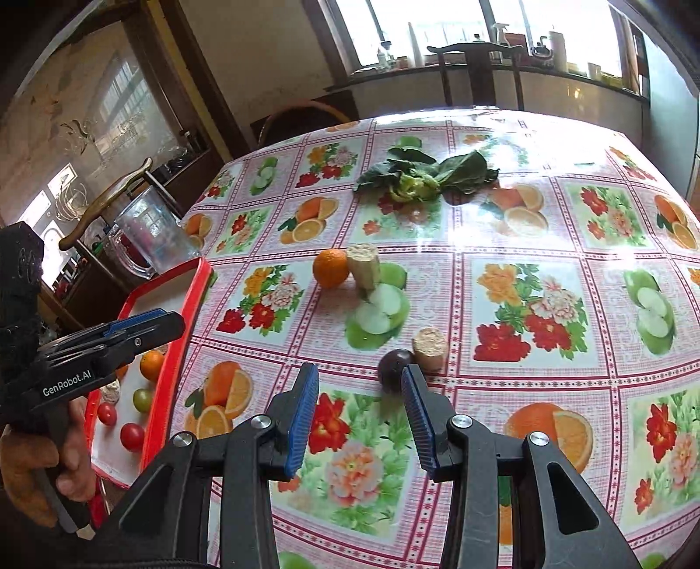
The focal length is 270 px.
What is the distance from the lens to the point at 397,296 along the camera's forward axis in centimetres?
22.0

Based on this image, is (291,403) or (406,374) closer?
(291,403)

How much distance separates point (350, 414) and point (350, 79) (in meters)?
1.68

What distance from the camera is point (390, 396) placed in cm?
16.9

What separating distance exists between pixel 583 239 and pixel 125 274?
1028mm

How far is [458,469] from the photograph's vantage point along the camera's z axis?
2.52 inches

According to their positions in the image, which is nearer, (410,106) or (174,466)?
(174,466)

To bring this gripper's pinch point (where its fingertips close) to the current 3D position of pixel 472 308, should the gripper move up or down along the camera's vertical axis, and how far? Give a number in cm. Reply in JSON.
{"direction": "up", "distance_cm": 3.1}

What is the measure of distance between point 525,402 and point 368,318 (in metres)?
0.13

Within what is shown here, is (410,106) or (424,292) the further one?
(410,106)

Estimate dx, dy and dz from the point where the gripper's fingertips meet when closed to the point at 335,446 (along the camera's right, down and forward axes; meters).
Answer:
(-0.015, 0.058, 0.028)

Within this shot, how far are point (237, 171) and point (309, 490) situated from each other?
0.53 m

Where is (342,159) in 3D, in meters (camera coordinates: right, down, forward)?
(-0.023, -0.217, 0.374)

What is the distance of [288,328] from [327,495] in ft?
0.47

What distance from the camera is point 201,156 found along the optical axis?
4.043 feet

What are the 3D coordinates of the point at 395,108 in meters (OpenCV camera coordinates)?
(0.215, -1.082, 1.226)

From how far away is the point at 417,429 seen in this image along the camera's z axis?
0.283ft

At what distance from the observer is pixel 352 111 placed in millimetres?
1322

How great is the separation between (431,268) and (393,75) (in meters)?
1.47

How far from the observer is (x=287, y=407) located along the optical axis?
8.8 cm

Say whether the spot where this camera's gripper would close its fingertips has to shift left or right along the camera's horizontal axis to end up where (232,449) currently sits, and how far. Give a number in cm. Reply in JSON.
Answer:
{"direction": "left", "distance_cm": 3.7}

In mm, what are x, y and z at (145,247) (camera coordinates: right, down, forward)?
(-325, -81, 314)

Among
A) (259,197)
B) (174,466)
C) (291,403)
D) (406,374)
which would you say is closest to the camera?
(174,466)

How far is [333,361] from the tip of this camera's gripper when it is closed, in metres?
0.07

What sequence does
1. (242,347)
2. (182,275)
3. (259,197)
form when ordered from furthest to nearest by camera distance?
1. (259,197)
2. (182,275)
3. (242,347)

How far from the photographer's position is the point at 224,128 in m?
1.37

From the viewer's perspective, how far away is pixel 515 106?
886 millimetres
